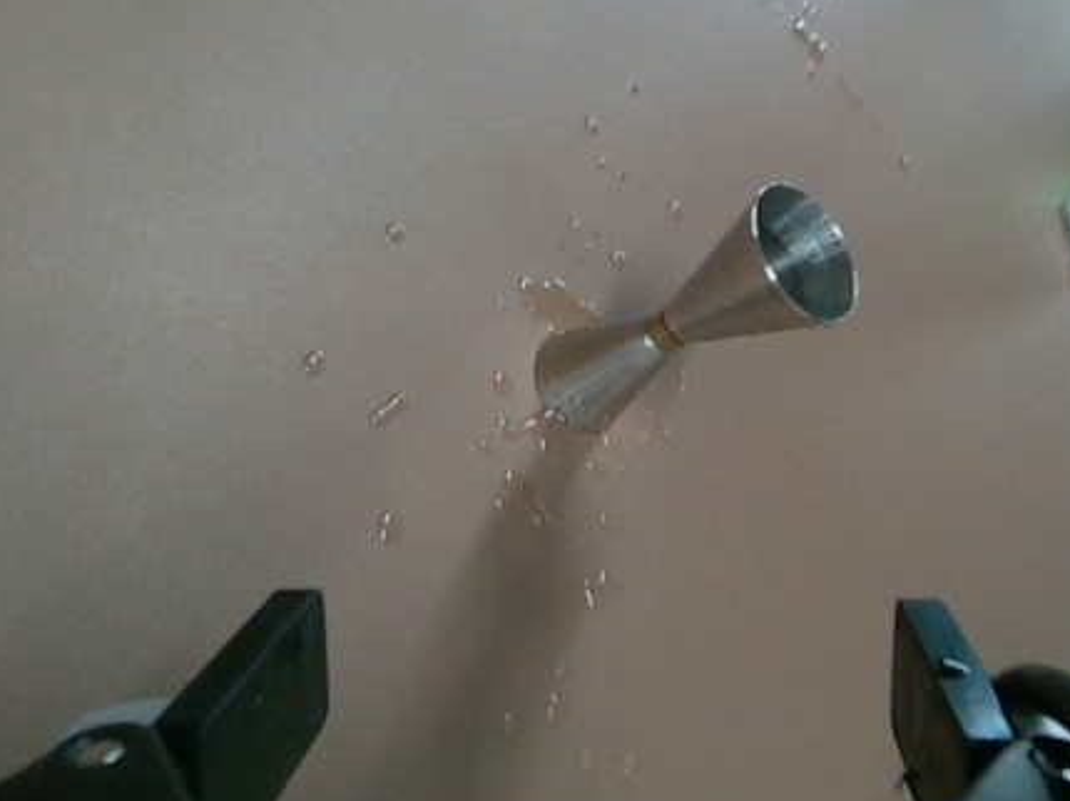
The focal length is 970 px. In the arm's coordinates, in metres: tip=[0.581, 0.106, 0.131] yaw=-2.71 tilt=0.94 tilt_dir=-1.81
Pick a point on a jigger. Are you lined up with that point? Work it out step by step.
Jigger: at (777, 272)
Spot straight below the gripper: (297, 751)
Offset right in the image ~ 0.082 m
Offset up in the image ~ 0.131 m
Image right, in the arm's axes = (cos(yaw), sin(yaw)) = (cos(-2.71), sin(-2.71)) = (-0.908, -0.418)
Image up, in the arm's axes = (-sin(yaw), cos(yaw)) = (0.418, -0.908)
Move = offset right * image right + offset up * image up = 0.082 * (-0.908, -0.418) + 0.131 * (0.418, -0.908) = (-0.020, -0.153) m
New position = tip + move = (0.581, 0.106) + (-0.020, -0.153) = (0.561, -0.047) m
Distance to move = sqrt((-0.020)**2 + (-0.153)**2) = 0.154 m
Lined up (within 0.02 m)? 0.154 >= 0.02, so no
